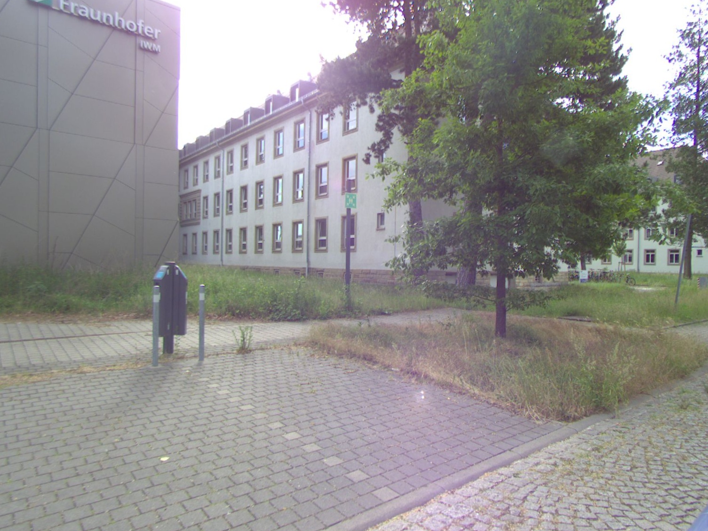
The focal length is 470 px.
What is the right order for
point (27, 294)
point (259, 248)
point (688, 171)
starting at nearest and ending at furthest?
point (27, 294), point (259, 248), point (688, 171)

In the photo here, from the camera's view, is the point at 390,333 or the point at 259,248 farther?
the point at 259,248

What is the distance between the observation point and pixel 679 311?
12.1 metres

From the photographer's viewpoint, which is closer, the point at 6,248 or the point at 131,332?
the point at 131,332

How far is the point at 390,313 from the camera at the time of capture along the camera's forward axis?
1299cm

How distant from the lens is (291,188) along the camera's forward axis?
33.5 meters

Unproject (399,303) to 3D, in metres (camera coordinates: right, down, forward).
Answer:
(1.34, 1.07, 13.65)

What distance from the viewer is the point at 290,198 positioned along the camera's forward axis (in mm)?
33567

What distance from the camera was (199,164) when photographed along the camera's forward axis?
157 ft

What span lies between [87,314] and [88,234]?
5.67 metres

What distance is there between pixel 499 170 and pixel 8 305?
11082 mm

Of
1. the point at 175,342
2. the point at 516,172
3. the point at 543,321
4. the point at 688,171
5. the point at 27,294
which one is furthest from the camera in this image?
the point at 688,171

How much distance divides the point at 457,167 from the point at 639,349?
160 inches

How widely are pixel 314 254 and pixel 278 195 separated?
765 centimetres

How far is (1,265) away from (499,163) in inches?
556

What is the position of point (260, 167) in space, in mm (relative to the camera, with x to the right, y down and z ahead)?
(-7417, -7505, 37255)

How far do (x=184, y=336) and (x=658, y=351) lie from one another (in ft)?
25.4

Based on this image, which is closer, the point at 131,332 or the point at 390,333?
the point at 390,333

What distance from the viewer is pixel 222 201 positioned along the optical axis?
142 feet

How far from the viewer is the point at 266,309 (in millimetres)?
11880

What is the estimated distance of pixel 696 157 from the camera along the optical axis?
4115cm

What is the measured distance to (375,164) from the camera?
8.28 m

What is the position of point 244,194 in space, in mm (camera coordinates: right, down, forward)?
(-9653, -6051, 41316)
